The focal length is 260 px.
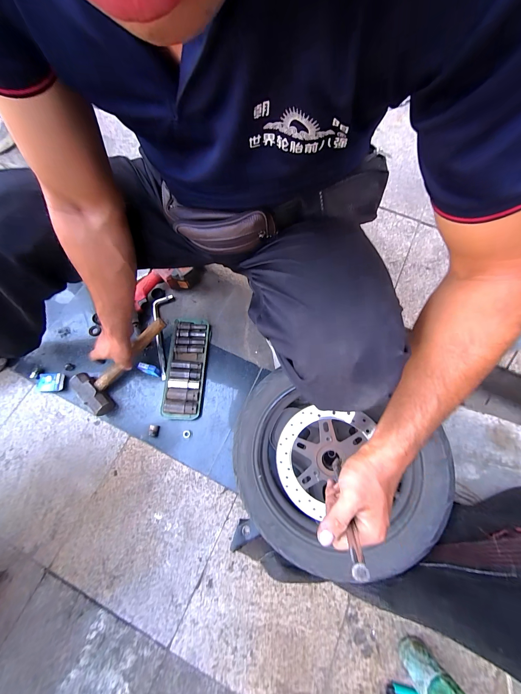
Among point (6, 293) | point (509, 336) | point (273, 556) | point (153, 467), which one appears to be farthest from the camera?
point (153, 467)

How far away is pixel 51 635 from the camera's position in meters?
0.51

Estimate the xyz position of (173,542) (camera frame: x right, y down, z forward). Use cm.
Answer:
(-19.2, 43.1, 56.7)

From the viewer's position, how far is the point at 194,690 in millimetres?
487

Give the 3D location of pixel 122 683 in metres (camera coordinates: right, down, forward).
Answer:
(-0.263, 0.641, 0.487)

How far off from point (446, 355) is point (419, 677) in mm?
600

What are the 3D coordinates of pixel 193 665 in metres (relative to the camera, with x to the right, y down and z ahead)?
(-0.130, 0.620, 0.500)

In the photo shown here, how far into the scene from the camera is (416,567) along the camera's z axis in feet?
1.44

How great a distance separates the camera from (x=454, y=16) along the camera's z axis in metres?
0.13

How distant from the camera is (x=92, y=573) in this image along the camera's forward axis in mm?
542

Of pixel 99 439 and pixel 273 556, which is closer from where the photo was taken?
pixel 273 556

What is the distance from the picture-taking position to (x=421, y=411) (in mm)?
287

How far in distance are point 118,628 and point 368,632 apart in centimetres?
50.3

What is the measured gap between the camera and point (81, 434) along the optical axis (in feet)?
2.09

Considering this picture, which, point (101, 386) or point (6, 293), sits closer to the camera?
point (6, 293)

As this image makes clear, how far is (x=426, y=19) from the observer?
0.424 feet

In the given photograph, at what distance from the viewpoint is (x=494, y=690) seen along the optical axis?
0.50 metres

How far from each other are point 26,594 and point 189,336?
63.6cm

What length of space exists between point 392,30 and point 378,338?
18.3 cm

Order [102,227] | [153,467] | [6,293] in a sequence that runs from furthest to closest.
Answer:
[153,467], [6,293], [102,227]

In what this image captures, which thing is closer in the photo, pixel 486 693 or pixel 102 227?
pixel 102 227

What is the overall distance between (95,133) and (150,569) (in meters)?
0.77

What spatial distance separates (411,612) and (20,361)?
1.04 metres
